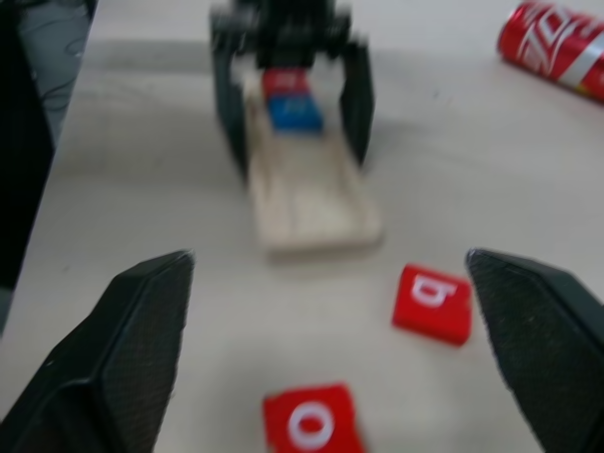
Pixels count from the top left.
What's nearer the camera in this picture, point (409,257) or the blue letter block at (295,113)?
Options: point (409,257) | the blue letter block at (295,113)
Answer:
point (409,257)
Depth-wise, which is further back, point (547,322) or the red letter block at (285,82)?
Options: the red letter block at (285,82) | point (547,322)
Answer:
the red letter block at (285,82)
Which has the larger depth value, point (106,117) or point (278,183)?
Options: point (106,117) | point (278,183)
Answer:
point (106,117)
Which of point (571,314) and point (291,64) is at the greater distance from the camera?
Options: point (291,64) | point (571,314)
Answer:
point (291,64)
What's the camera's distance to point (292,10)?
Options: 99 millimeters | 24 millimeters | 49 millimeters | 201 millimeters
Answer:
201 millimeters
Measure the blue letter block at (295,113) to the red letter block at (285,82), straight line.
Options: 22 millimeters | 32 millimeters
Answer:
32 millimeters
